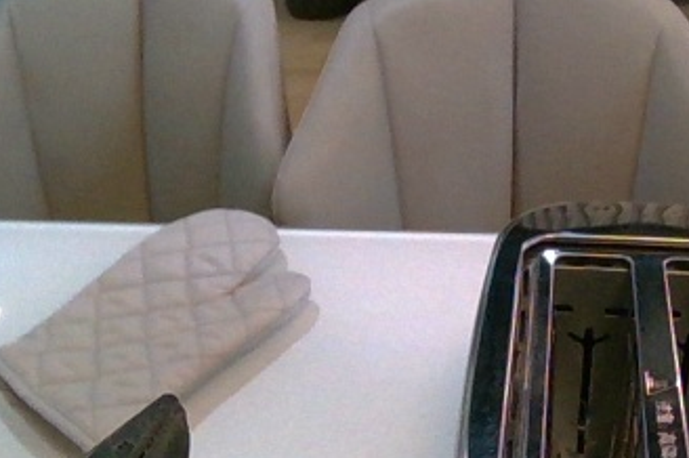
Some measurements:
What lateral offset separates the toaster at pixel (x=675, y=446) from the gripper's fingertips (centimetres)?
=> From here, 6.9 cm to the right.
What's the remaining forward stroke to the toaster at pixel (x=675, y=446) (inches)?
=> Something like 5.9 in.
